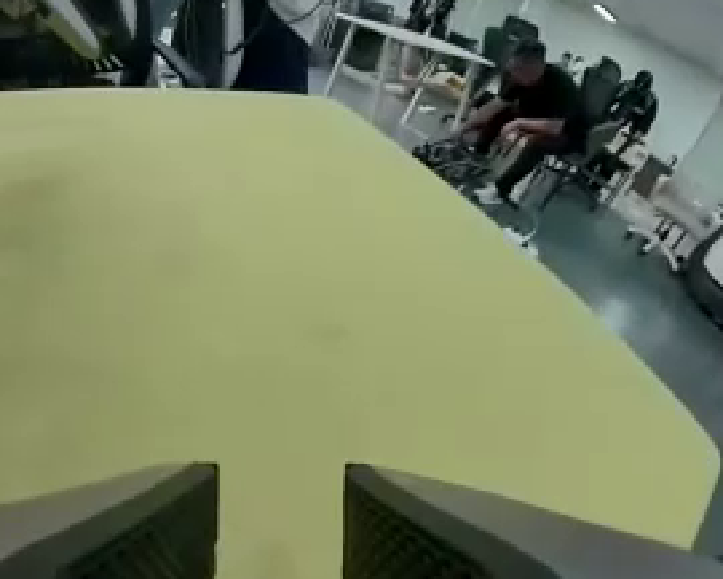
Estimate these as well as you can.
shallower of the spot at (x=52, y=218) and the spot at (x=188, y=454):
the spot at (x=188, y=454)
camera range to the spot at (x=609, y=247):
289.3 cm
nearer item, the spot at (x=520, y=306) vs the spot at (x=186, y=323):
the spot at (x=186, y=323)
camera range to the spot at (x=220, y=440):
18.7 cm
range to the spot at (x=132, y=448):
16.5 cm
